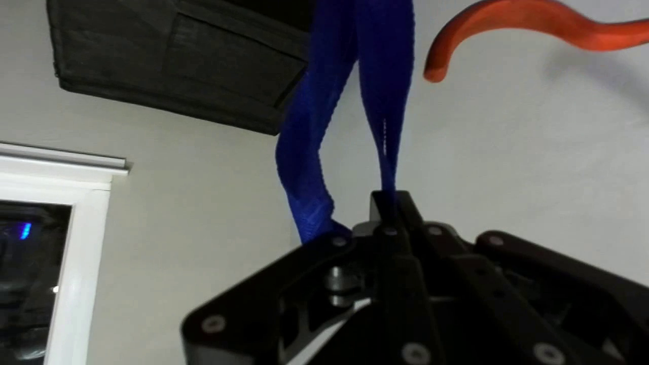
In this image, the depth of the spot at [129, 19] is roughly 789mm.
The depth of the orange hook at pixel [507, 15] is 231mm.
A straight line from the spot at [129, 19] to the orange hook at pixel [507, 15] would be 807mm long.
Taking depth into account, the spot at [100, 164] and the spot at [72, 318] are 434mm apart.
Measured from the camera, the spot at [100, 164] is 1096mm away.
The depth of the spot at [72, 318] is 1017mm.
The image puts the spot at [162, 278] at a depth of 1111mm.
Depth-wise, of the spot at [375, 203] and the spot at [612, 113], the nearer is the spot at [375, 203].
